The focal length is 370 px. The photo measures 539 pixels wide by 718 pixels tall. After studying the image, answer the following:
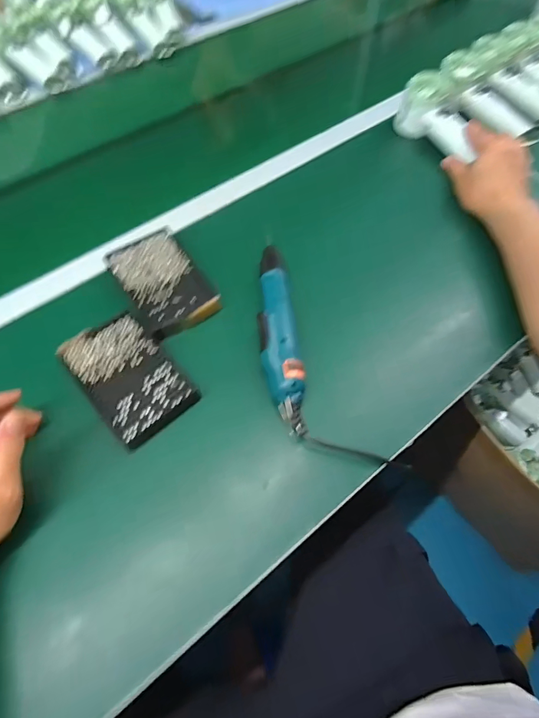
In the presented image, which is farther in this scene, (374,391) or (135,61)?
(135,61)

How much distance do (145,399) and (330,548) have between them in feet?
1.141

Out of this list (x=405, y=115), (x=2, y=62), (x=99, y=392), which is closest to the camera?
(x=99, y=392)

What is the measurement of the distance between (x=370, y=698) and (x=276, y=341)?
45.6 centimetres

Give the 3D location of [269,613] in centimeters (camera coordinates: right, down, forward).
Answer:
(0.0, 33.6, 48.9)

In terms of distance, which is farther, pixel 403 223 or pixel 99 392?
pixel 403 223

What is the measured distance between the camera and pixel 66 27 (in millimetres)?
716

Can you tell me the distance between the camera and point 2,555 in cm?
31.7

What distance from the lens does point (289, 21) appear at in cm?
95.1

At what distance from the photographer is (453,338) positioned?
0.449 meters

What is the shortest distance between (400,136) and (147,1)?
60.9cm

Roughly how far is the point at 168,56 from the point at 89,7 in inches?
6.69

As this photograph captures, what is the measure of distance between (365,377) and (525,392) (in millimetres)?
517

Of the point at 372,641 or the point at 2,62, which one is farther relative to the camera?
the point at 2,62

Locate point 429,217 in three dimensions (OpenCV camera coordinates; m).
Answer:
(0.204, -0.180, 0.472)

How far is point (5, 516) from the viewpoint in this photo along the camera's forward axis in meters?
0.302

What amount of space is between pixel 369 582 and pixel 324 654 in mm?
105

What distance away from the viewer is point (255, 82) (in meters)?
1.070

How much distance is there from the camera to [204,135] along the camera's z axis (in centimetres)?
115.3

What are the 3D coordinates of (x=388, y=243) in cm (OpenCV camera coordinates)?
(15.8, -15.3, 49.0)

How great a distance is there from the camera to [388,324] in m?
0.513

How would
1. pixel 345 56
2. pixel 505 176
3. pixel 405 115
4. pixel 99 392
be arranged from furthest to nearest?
pixel 345 56
pixel 405 115
pixel 505 176
pixel 99 392

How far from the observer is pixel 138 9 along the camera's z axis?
0.750 metres
